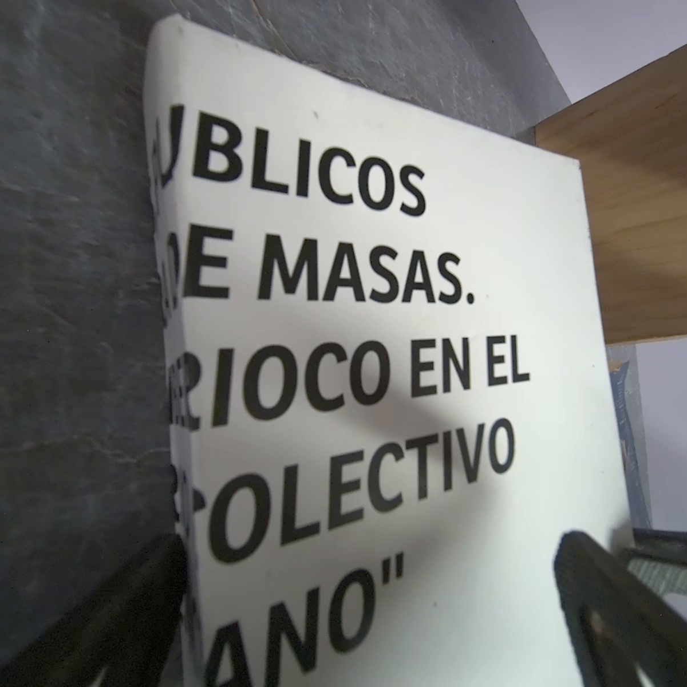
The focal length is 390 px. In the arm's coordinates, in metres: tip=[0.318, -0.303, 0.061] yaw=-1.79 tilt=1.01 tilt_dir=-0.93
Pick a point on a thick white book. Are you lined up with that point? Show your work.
Thick white book: at (393, 423)
Going straight down, the gripper lands at: (360, 561)
Error right in the image ≈ 0.006 m
Error up in the image ≈ 0.031 m
Image right, in the arm's axes = (cos(yaw), sin(yaw)) = (cos(-1.79), sin(-1.79)) = (-0.217, -0.976)
Image up, in the arm's axes = (-sin(yaw), cos(yaw)) = (0.976, -0.217)
Move = error right × image right + error up × image up = 0.006 × (-0.217, -0.976) + 0.031 × (0.976, -0.217) = (0.029, -0.013) m
New position = tip + move = (0.318, -0.303) + (0.029, -0.013) = (0.347, -0.316) m
Distance to move = √(0.029² + (-0.013)²) = 0.032 m
Lined up (within 0.02 m)? 0.032 ≥ 0.02, so no
